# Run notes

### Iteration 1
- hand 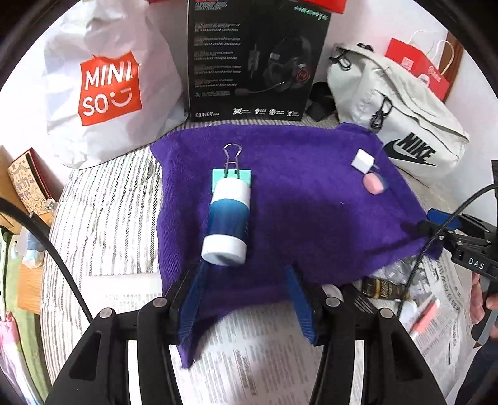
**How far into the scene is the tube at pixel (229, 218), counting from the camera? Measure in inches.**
6.1

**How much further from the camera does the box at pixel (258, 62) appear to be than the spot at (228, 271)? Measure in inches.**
2.2

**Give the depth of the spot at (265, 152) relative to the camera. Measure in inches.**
9.8


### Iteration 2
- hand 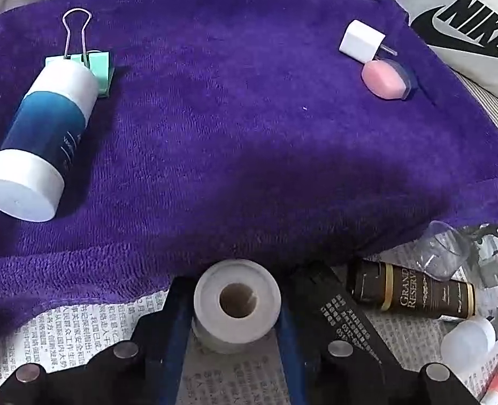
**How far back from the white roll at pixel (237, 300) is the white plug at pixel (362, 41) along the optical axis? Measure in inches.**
4.5

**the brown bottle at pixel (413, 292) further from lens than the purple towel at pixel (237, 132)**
no

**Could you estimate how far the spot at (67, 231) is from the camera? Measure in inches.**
4.9


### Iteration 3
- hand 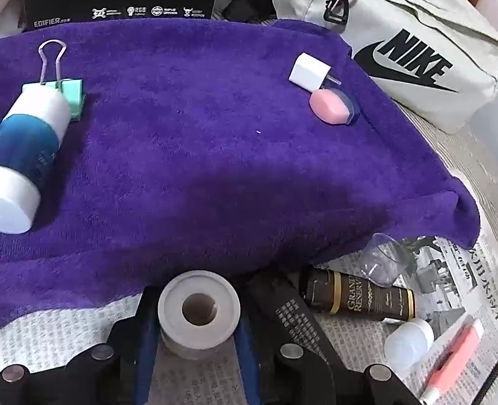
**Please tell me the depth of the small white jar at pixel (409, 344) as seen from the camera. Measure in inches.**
4.9

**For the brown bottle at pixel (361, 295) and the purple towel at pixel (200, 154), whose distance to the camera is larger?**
purple towel

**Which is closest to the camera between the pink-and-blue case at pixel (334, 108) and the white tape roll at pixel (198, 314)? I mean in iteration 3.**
white tape roll

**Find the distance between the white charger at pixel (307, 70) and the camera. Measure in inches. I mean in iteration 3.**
9.4

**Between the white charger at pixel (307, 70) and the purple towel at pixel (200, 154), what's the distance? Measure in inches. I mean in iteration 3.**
5.4

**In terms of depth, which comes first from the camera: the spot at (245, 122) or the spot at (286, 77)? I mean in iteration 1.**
spot at (286, 77)

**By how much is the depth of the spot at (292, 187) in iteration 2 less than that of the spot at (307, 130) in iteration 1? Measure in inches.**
3.5

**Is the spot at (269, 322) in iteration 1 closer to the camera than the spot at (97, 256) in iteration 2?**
no

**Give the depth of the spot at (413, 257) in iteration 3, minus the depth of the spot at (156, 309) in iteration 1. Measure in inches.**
4.6

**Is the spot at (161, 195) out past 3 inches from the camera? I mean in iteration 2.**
yes

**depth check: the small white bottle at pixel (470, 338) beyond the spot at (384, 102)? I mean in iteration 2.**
no

